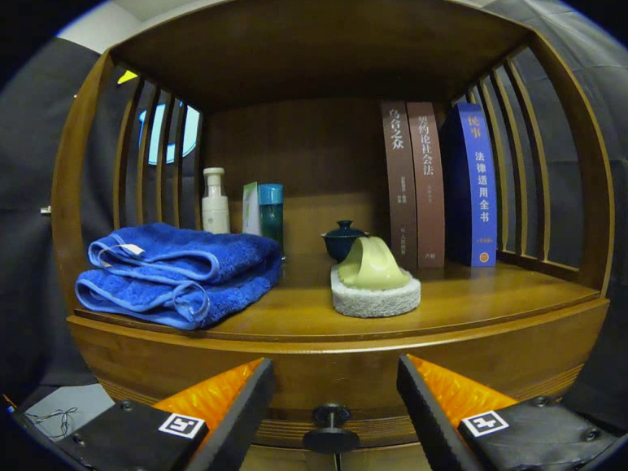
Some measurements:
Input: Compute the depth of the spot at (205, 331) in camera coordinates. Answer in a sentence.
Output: Along the camera's viewing axis, the spot at (205, 331) is 16.6cm out.
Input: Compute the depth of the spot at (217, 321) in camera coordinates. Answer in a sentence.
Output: Along the camera's viewing axis, the spot at (217, 321) is 18.5cm out.
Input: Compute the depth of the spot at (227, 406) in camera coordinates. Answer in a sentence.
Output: Along the camera's viewing axis, the spot at (227, 406) is 8.4cm out.
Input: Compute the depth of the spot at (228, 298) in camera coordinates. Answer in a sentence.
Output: Along the camera's viewing axis, the spot at (228, 298) is 19.3cm out.
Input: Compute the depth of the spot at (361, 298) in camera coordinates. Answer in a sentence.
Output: Along the camera's viewing axis, the spot at (361, 298) is 18.2cm out.
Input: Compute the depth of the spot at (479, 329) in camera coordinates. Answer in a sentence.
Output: Along the camera's viewing axis, the spot at (479, 329) is 14.4cm out.
